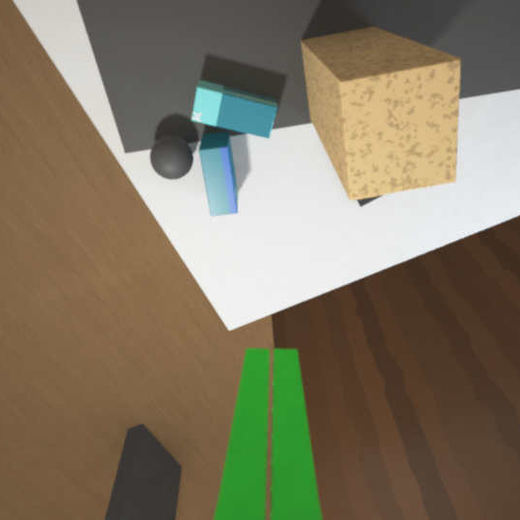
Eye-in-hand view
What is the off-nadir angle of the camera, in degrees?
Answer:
31°
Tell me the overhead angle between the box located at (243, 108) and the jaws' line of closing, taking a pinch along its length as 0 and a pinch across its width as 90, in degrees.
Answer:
13°
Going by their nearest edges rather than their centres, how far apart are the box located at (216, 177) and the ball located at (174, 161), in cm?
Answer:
1.0 centimetres
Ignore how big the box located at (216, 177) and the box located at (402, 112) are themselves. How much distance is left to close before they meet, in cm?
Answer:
7.8 centimetres
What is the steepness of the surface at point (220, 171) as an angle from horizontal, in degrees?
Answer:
0°
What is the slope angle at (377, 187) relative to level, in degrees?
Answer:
0°
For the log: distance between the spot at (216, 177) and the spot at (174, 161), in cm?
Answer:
4.0 centimetres
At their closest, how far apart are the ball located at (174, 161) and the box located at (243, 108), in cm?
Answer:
2.4 centimetres
